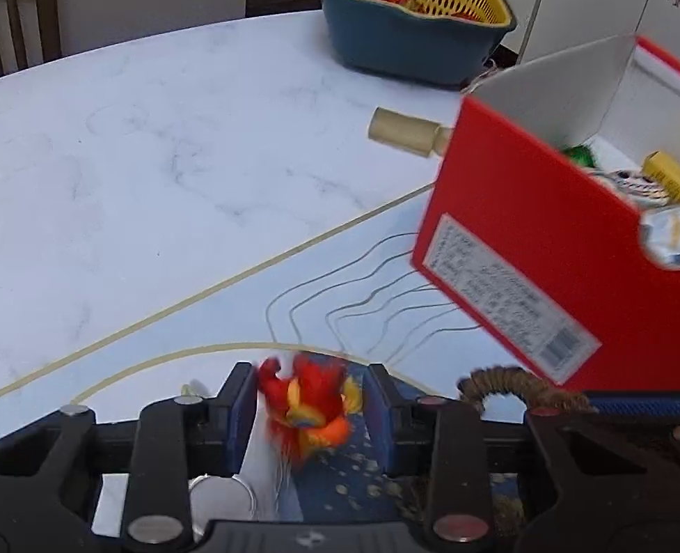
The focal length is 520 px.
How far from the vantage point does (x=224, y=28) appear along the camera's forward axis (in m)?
0.46

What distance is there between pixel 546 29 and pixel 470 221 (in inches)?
77.56

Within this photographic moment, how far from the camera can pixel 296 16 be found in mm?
499

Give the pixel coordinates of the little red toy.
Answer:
(308, 402)

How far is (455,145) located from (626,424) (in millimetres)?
147

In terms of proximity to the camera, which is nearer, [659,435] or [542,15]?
[659,435]

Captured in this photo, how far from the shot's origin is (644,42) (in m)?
0.35

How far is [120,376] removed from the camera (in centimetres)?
21.9

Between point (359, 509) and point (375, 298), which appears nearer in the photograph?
point (359, 509)

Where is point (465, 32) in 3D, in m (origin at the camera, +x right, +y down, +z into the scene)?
(0.102, -0.190, 0.370)

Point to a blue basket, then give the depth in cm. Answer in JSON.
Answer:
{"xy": [406, 31], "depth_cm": 37.2}

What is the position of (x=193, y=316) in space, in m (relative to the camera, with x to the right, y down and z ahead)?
(-0.071, 0.020, 0.247)

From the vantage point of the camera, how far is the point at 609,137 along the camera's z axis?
1.396ft

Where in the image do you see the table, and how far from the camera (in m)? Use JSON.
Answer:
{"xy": [36, 177], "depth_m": 0.290}

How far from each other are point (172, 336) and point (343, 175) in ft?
0.52

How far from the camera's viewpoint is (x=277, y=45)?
446mm

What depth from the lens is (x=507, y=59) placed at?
6.653 ft

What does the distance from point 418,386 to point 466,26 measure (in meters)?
0.28

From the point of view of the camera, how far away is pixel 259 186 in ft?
1.03
